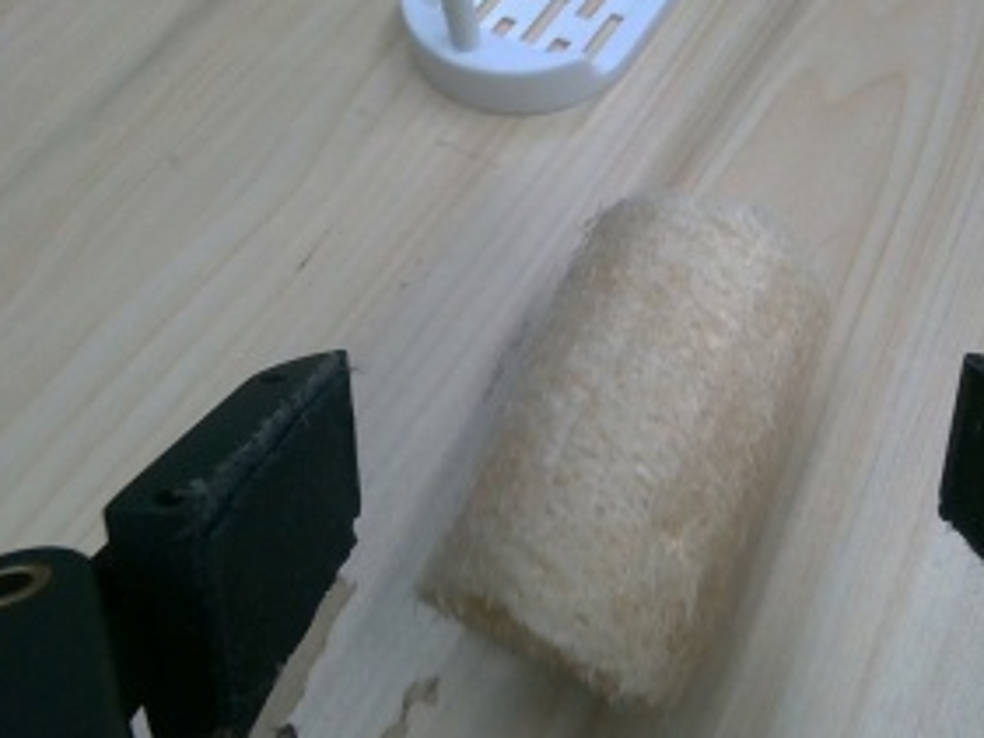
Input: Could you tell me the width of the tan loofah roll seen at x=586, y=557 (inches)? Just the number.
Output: 1.9
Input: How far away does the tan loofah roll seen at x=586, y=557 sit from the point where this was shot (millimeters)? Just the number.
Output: 110
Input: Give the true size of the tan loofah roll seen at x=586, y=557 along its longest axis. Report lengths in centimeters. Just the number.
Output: 7.9
